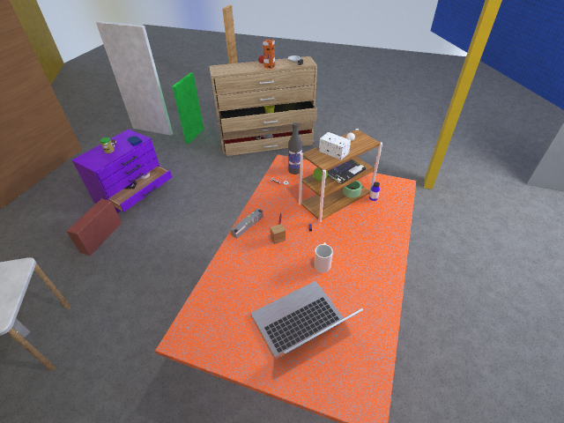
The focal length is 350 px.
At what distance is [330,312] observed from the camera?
1.33 metres

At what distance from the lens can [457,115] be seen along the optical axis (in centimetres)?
244.0

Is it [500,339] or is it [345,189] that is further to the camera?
[500,339]

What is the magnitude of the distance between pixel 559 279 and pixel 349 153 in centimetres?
176.6

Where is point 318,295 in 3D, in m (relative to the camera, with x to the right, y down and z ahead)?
(0.146, 0.337, 1.391)

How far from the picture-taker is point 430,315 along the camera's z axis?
207.0 centimetres

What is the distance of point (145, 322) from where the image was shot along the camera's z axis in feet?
6.79

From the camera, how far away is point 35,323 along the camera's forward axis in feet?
6.79

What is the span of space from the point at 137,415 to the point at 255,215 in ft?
3.74

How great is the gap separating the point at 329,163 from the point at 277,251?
0.46 metres

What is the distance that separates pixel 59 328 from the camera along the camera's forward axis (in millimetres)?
2047

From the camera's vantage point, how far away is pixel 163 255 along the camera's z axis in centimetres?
243.7

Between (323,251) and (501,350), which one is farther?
(501,350)

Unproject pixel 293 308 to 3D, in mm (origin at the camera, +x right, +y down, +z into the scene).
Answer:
(46, 378, 1349)

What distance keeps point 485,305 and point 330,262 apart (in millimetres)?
1281

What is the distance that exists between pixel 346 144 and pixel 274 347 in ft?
2.90

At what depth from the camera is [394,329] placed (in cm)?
129.6

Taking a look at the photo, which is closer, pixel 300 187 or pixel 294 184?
pixel 300 187

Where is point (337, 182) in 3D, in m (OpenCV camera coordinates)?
(0.265, -0.138, 1.669)

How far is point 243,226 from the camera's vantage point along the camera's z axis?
1.63m

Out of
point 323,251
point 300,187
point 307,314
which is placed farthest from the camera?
point 300,187

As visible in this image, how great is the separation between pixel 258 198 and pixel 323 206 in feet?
1.14

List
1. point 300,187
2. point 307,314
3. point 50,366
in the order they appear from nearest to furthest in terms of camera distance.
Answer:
1. point 307,314
2. point 300,187
3. point 50,366
